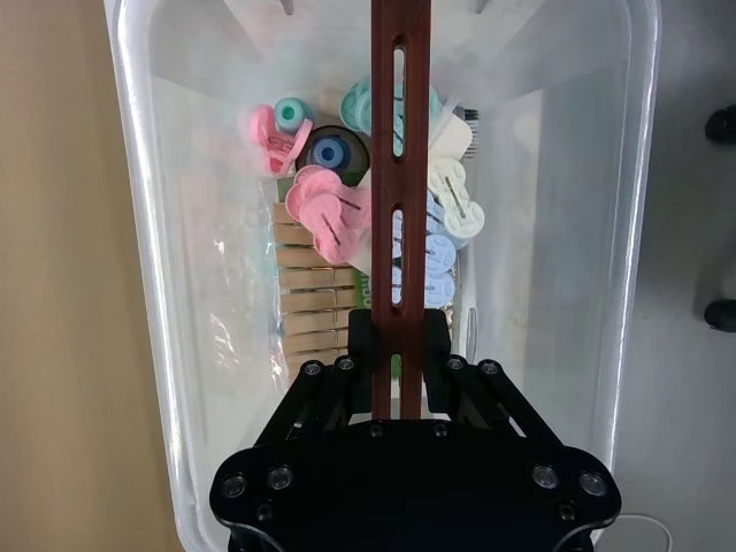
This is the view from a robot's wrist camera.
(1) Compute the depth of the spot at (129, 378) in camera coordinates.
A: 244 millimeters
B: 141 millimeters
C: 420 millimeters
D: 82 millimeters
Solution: C
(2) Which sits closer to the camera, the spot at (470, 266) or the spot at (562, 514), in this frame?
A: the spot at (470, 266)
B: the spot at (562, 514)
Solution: B
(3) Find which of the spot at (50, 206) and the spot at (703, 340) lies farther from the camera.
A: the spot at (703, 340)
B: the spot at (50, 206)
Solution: A
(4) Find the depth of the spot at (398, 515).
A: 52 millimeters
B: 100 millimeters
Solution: B
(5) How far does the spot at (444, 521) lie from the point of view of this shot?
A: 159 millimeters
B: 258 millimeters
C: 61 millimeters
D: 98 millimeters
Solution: D
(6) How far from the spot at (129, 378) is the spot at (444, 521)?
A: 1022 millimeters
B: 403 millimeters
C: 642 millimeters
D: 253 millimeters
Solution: B
